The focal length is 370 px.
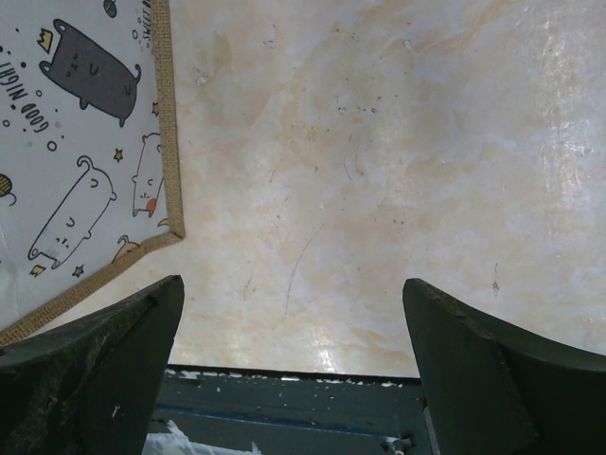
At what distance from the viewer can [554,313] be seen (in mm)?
241

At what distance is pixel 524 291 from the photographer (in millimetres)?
242

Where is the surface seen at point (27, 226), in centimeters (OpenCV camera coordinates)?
(-14.4, -0.2, 19.1)

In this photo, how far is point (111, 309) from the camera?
0.338 ft

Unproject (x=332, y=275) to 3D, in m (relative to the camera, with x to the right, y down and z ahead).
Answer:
(0.023, 0.035, 0.289)

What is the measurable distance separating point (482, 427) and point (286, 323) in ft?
0.83

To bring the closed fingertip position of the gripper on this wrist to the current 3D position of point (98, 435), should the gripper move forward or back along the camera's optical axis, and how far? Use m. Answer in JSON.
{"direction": "back", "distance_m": 0.065}

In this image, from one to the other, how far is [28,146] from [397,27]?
20.2 centimetres

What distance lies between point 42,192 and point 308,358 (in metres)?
0.25

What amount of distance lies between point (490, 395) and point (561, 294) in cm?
19.5

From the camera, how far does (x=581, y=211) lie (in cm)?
21.0

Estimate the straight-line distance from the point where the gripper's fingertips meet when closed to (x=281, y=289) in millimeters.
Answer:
168

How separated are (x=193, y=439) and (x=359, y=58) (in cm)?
47.3

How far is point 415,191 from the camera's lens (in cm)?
23.8

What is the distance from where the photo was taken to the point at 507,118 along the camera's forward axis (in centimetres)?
20.3

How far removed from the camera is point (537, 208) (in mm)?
217

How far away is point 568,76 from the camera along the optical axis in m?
0.19

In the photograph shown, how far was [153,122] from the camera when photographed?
0.874ft

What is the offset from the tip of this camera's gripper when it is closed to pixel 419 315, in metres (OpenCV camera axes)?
(0.044, 0.009, -0.021)

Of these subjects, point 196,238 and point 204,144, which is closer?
point 204,144

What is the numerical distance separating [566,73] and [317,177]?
14.9 centimetres

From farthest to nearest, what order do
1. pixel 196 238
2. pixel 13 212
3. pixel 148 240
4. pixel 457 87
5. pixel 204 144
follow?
pixel 196 238, pixel 148 240, pixel 204 144, pixel 457 87, pixel 13 212

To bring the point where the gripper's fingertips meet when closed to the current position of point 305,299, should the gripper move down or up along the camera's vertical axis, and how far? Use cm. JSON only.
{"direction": "down", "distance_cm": 3.7}

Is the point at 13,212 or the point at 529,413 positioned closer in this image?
the point at 529,413

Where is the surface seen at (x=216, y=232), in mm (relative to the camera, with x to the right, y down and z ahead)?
(-73, 2, 312)

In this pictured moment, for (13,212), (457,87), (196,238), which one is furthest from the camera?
(196,238)

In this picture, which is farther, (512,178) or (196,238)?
(196,238)
